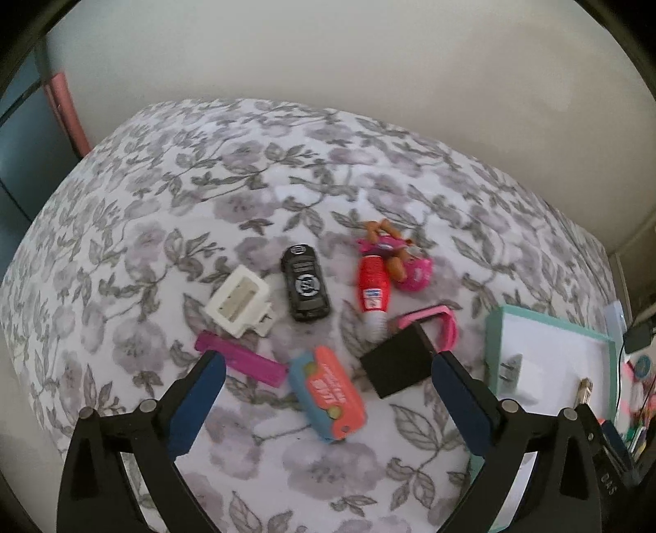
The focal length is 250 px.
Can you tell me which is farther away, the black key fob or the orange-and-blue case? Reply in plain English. It's the black key fob.
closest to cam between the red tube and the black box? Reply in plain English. The black box, I think.
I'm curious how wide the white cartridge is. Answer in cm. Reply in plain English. Just about 5.4 centimeters.
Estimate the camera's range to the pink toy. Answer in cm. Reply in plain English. The pink toy sits about 20.7 centimeters away.
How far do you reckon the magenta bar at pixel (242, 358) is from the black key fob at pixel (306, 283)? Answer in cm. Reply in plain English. Best guess: 7.9 centimeters.
